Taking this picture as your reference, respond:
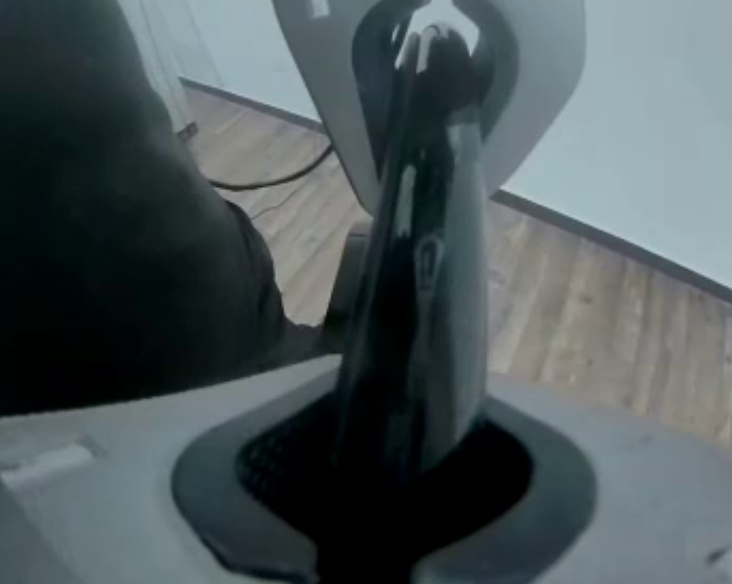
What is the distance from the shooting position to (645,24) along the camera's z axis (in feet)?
1.244

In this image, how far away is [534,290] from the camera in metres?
1.006

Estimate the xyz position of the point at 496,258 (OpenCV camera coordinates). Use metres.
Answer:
(0.450, -0.101, 1.071)

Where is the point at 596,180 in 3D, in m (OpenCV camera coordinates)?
(0.721, -0.311, 0.818)

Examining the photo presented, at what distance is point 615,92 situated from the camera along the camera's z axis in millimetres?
559

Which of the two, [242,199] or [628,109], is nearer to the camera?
[628,109]

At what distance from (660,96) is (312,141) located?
1.344 metres

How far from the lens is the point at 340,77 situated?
2.98 inches

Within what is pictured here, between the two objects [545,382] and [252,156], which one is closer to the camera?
[545,382]

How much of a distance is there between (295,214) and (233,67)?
993mm

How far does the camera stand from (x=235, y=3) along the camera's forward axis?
3.260 feet

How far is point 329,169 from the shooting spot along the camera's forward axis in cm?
130.1

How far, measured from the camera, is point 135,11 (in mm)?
998

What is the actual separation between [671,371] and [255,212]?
5.318ft

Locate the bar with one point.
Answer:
(425,267)

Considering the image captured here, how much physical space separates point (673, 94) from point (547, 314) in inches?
28.89

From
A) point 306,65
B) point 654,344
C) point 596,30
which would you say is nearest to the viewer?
point 306,65

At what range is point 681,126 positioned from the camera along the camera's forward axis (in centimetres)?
51.4
